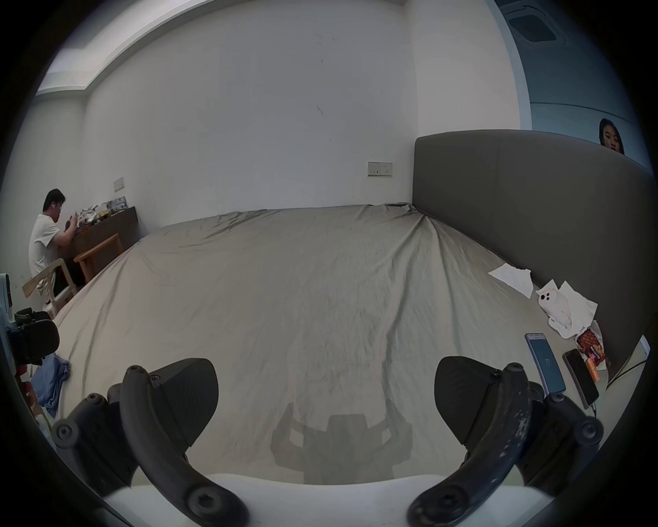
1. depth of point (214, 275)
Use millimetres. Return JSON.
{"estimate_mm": 530}
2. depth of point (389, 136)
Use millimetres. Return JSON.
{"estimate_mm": 1087}
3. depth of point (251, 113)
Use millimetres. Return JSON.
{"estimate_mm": 930}
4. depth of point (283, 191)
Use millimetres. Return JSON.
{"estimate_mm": 1209}
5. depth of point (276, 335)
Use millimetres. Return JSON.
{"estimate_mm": 338}
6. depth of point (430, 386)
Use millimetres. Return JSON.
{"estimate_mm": 230}
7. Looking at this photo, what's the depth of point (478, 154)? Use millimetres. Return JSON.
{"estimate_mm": 576}
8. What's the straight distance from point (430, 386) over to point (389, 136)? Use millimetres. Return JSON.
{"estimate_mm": 1370}
